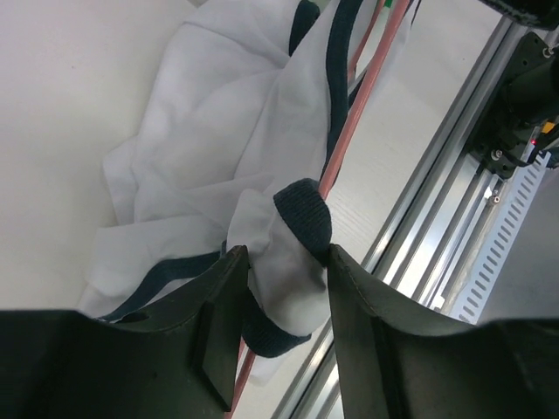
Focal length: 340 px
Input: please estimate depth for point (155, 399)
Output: about 0.057 m
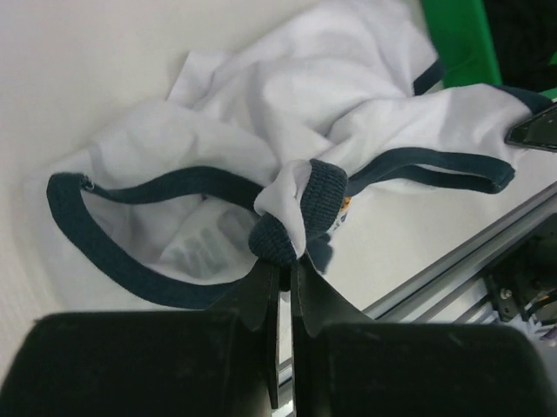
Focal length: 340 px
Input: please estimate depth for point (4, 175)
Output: about 0.194 m
